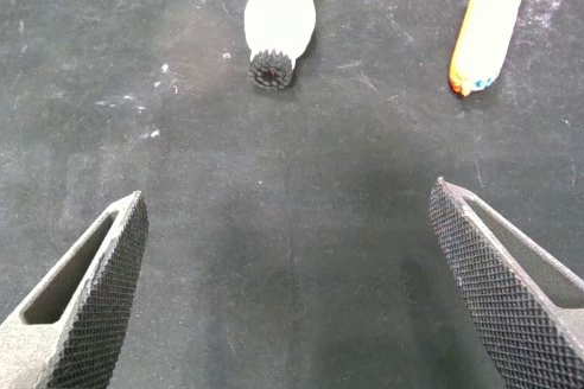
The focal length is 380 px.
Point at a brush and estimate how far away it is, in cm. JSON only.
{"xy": [278, 34], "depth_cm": 22.1}
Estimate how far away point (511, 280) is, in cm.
8.4
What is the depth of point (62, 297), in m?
0.084
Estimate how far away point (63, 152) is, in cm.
22.3
